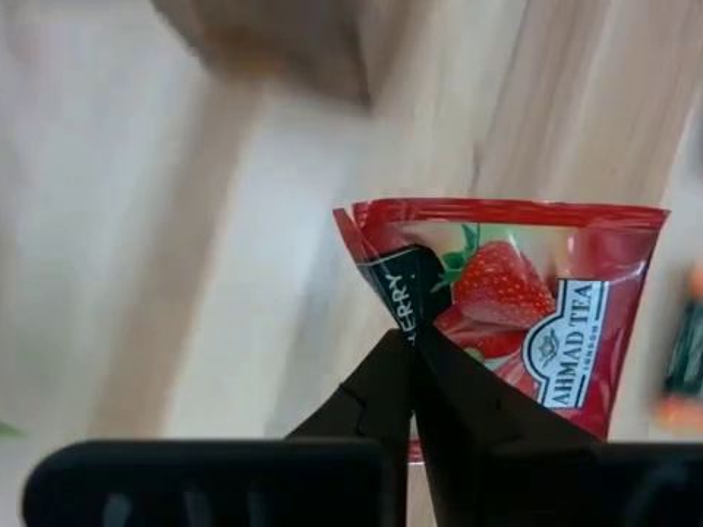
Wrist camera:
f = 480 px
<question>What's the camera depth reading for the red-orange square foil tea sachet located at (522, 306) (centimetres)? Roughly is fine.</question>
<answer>Roughly 11 cm from the viewpoint.</answer>
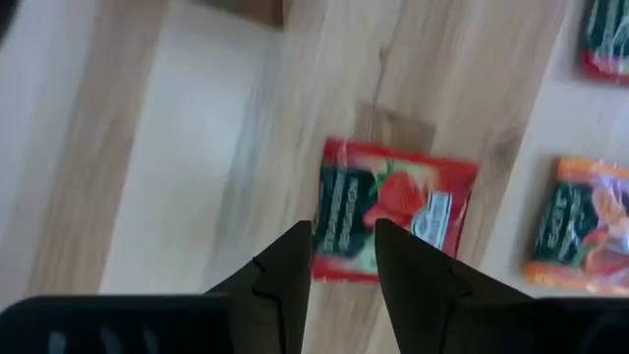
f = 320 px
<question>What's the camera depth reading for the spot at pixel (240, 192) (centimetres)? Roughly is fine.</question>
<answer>Roughly 15 cm from the viewpoint.</answer>
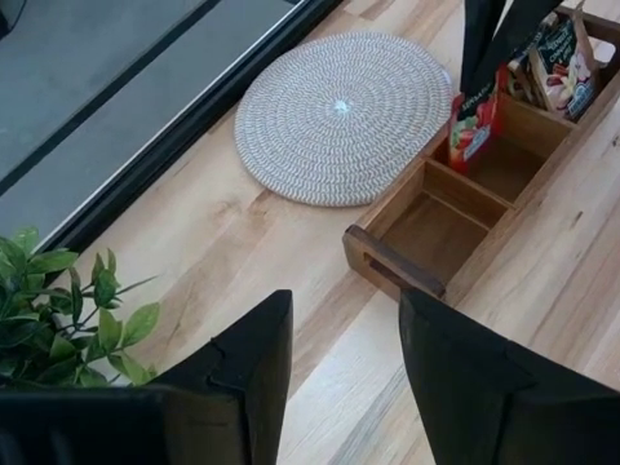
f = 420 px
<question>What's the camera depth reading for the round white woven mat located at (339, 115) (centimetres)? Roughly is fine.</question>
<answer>Roughly 37 cm from the viewpoint.</answer>
